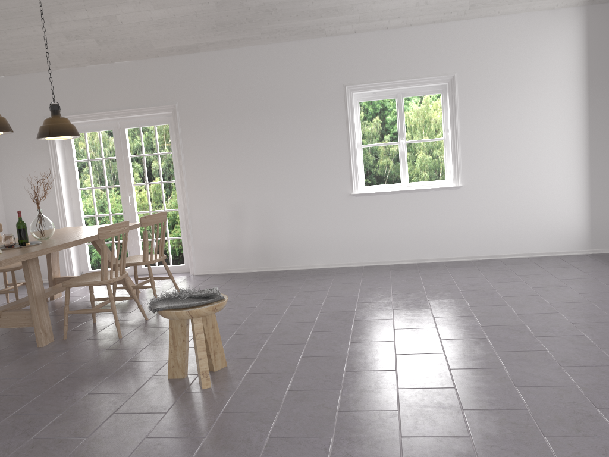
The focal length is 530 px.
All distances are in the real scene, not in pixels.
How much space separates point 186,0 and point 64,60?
6.05 feet

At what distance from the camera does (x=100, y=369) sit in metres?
3.52

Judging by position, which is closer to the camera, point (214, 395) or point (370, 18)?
point (214, 395)

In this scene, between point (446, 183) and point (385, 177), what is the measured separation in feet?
2.35

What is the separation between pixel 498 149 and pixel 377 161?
1338mm

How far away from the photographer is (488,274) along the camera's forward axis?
527 centimetres

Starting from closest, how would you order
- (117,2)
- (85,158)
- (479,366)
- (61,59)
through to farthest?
(479,366) < (117,2) < (61,59) < (85,158)

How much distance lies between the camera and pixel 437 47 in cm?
578

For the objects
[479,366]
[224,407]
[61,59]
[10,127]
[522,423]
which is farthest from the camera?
[61,59]

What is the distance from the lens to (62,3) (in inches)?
220

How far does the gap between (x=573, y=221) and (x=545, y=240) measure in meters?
0.35

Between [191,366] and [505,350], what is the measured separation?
199 cm

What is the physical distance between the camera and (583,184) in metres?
5.75

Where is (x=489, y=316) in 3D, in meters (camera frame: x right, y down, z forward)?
(1.39, 0.66, 3.95)

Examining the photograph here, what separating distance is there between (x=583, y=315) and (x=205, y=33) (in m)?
4.70

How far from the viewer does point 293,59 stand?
6.02 metres

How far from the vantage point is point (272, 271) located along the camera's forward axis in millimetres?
6370

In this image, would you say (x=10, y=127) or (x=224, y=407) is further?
(x=10, y=127)

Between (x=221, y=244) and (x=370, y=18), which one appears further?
(x=221, y=244)

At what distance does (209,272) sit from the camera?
256 inches

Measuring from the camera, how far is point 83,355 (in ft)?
12.6

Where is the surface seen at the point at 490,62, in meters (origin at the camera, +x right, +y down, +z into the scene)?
(2.02, -1.80, 5.72)

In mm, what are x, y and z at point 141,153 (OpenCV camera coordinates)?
(-2063, -943, 6664)
